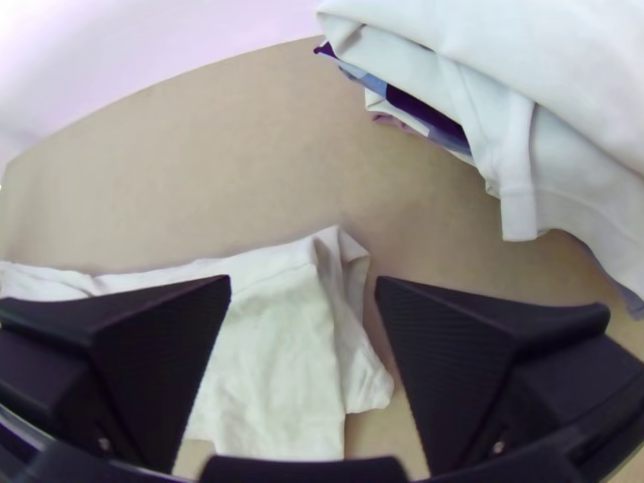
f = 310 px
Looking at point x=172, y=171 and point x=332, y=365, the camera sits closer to point x=332, y=365.
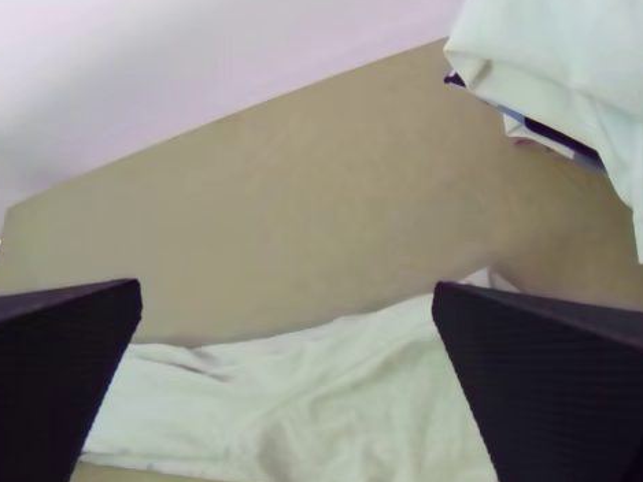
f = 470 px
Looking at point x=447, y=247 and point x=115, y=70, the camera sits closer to point x=447, y=247.
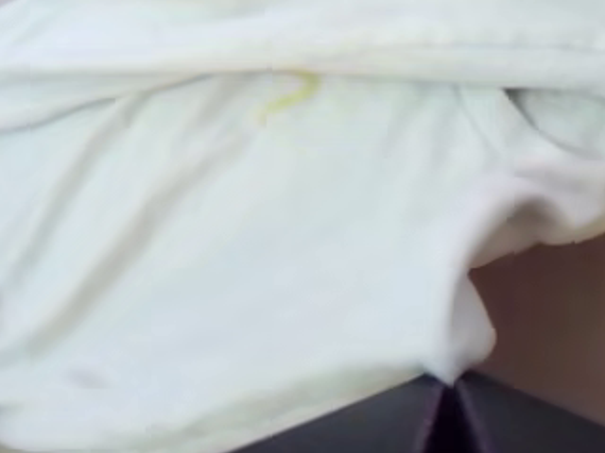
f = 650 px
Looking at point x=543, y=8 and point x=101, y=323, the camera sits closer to point x=543, y=8.
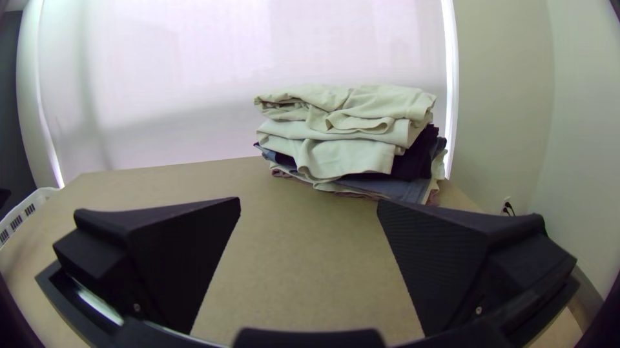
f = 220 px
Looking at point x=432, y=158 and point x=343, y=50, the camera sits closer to point x=432, y=158.
